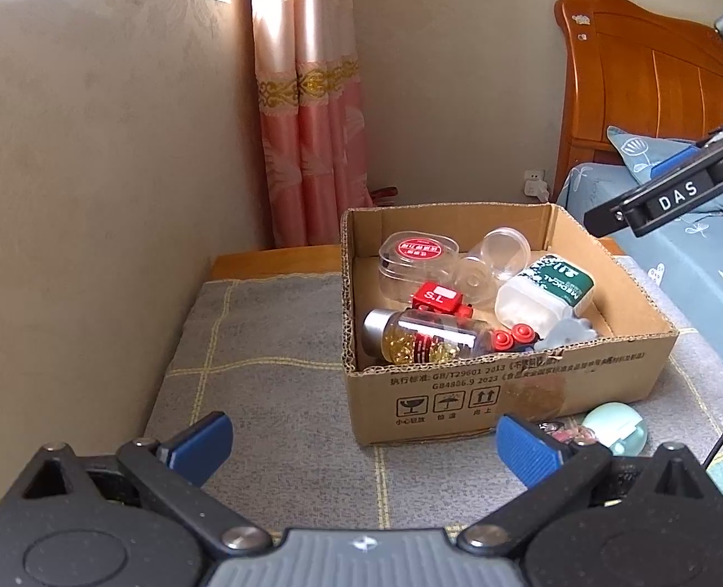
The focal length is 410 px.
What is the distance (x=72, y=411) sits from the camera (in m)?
0.21

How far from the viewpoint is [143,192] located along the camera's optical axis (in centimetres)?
33.7

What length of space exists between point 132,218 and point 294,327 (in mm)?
181

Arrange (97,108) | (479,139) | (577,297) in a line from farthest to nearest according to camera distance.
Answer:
(479,139) → (577,297) → (97,108)

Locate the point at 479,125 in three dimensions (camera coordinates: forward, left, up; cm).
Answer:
(132.1, -40.8, 59.0)

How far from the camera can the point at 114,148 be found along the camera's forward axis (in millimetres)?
280

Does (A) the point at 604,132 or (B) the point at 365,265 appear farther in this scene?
(A) the point at 604,132

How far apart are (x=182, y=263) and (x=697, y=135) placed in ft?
5.64

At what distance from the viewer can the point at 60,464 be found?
73mm

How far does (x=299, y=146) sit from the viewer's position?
705 millimetres

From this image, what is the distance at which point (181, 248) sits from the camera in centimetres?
42.2

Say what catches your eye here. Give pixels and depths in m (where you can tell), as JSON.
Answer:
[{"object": "cloth", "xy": [270, 389], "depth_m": 0.322}, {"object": "red toy train", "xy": [438, 299], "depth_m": 0.337}, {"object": "red label", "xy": [419, 248], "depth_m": 0.394}, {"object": "mint round case", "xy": [616, 428], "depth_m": 0.246}, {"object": "open cardboard box", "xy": [512, 389], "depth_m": 0.253}, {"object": "clear jar", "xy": [502, 248]}]

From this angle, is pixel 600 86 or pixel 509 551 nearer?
pixel 509 551

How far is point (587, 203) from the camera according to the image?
1122mm

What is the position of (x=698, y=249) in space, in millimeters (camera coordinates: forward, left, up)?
(730, -795, 119)

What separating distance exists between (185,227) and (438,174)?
45.40 inches

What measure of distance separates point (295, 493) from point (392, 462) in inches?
2.76

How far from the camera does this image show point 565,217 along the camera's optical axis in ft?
1.39
